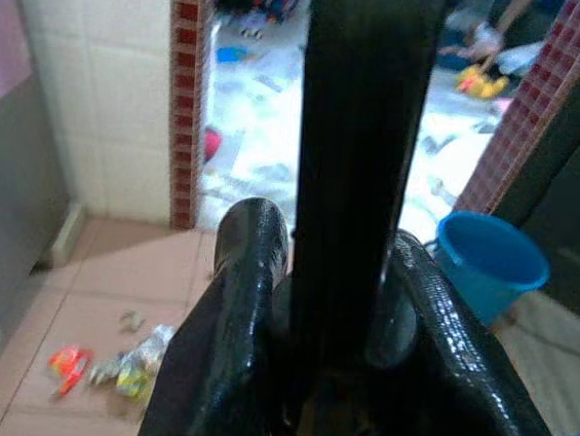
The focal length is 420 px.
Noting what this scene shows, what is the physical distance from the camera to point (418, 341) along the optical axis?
62 millimetres

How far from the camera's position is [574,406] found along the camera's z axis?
97.3 centimetres

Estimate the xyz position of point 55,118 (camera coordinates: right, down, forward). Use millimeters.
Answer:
(-564, -239, 1015)

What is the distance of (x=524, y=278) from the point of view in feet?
3.39

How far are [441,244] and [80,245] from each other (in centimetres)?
90.4

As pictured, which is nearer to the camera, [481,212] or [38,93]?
[38,93]

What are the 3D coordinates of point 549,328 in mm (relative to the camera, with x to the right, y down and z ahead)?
(727, 310, 1164)

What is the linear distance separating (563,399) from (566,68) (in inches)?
31.01

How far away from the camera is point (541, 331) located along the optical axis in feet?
3.76

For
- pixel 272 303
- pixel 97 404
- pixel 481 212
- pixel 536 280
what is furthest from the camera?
pixel 481 212

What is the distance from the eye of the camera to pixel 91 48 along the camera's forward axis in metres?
0.92

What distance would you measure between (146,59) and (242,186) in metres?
0.57

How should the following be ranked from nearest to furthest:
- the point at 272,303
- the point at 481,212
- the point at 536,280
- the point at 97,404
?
1. the point at 272,303
2. the point at 97,404
3. the point at 536,280
4. the point at 481,212

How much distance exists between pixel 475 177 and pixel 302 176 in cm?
138.7

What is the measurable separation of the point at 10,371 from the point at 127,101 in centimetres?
62.0

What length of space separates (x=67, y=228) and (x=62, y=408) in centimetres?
43.8

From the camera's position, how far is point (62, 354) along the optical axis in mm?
857

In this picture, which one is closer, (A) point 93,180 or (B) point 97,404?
(B) point 97,404

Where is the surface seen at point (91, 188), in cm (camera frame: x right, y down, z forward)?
(-53.6, -7.9, 113.7)

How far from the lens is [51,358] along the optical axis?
2.787 feet

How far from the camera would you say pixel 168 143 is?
104.5 cm

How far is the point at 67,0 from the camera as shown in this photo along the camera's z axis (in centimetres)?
86.3

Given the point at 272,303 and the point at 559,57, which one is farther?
the point at 559,57
